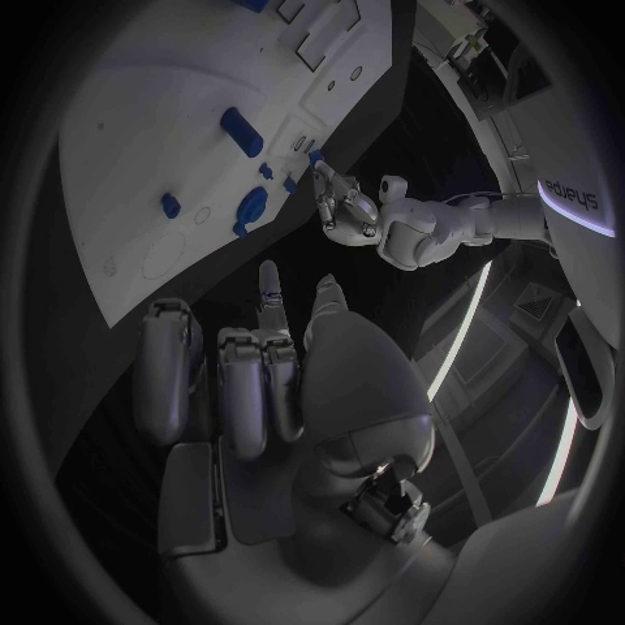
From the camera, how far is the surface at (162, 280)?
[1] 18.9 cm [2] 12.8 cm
[1] 18.9 cm
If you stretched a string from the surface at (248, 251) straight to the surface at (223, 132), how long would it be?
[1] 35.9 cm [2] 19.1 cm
[1] 35.9 cm
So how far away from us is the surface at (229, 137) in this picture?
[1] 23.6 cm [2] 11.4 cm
[2] 11.4 cm
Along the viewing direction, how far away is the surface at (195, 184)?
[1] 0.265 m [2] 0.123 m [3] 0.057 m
[2] 0.123 m
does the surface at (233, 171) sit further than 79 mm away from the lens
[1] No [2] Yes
[2] Yes
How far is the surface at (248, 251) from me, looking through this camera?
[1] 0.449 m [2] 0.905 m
[1] 0.449 m
